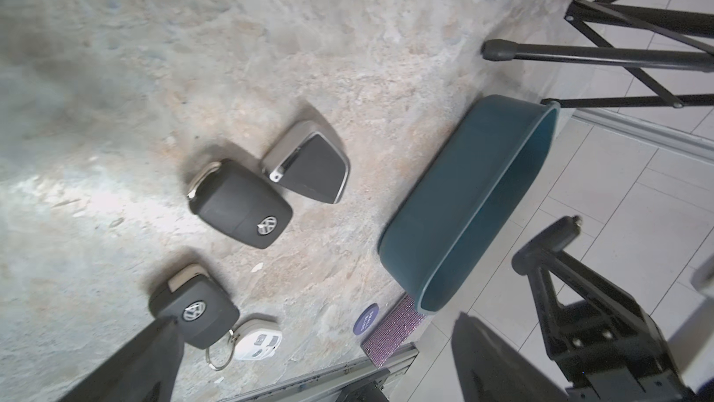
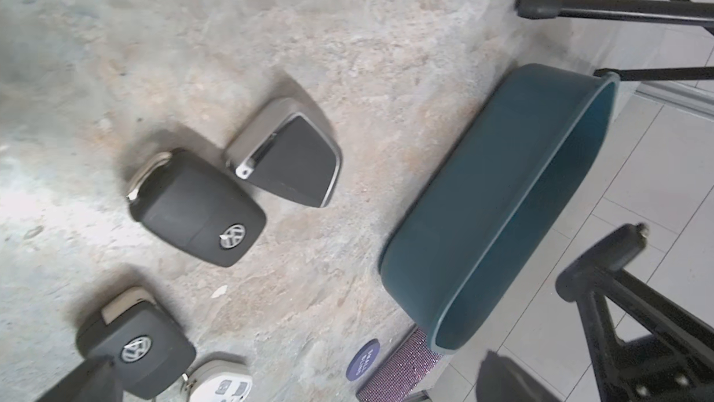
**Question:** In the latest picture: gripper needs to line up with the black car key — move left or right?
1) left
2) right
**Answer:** 1)

